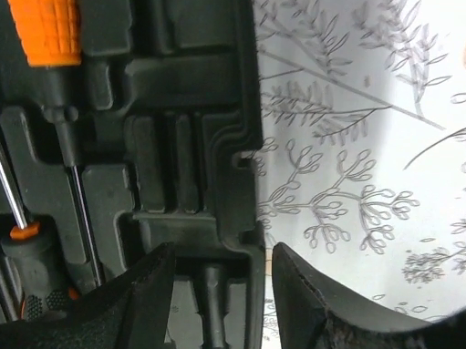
<question>Suppose a hand presses on the camera-view left side of the screwdriver @ (31,246) and shoves it sideways; will the screwdriver @ (31,246) go toward the gripper or away from the gripper?</question>
<answer>toward the gripper</answer>
<question>To approach the screwdriver @ (31,246) from its side facing toward the gripper, should you come in from the left or right, in the camera's view?</question>
<answer>right</answer>
